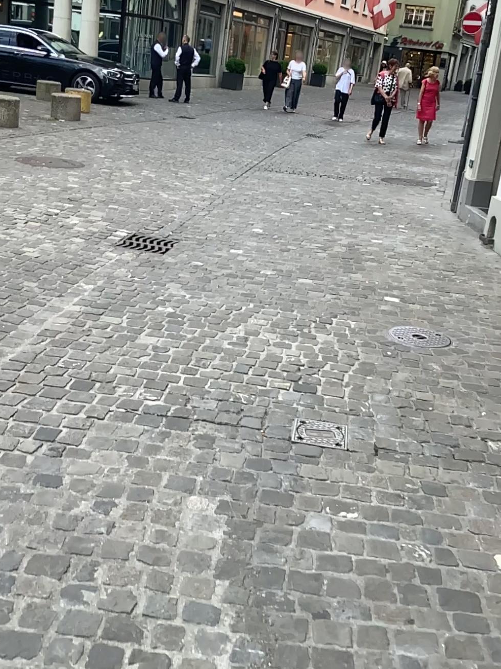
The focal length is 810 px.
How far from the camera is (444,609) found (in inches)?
86.1

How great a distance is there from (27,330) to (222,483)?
1.59 meters

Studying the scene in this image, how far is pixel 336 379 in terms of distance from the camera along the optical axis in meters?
3.69

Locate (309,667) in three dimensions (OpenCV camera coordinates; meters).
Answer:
(0.14, 0.76, 1.93)

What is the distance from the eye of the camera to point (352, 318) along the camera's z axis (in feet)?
15.1

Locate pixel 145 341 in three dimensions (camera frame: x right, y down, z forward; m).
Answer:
(-0.50, 0.03, 3.90)

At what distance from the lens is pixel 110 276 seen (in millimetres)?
4904

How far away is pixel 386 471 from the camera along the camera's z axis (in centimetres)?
289

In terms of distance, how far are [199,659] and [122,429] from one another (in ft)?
3.91

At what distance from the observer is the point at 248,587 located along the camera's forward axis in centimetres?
219

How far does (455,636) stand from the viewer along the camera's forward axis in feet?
6.86

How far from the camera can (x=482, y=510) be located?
8.87ft

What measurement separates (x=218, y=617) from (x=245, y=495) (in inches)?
24.2

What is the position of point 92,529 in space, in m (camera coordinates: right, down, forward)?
(-0.45, 0.55, 2.35)

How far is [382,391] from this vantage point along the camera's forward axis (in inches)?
142
